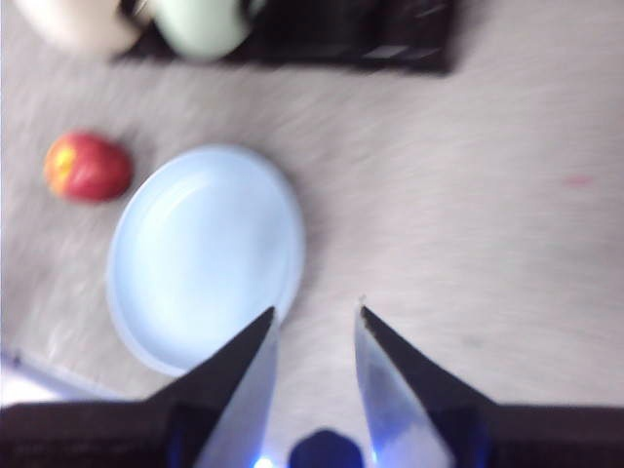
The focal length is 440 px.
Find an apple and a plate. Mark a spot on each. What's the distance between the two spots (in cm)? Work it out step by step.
Apple: at (88, 166), depth ~ 41.3 cm
Plate: at (205, 253), depth ~ 40.6 cm
Difference across the image ~ 13.7 cm
Depth difference = 41.3 - 40.6 = 0.7 cm
Total distance = sqrt(difference across the image**2 + depth difference**2) = sqrt(13.7**2 + 0.7**2) = 13.7 cm
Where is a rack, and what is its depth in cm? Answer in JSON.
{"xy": [322, 29], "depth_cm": 38.9}
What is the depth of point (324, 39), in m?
0.38
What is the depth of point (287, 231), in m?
0.38
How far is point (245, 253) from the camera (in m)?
0.39
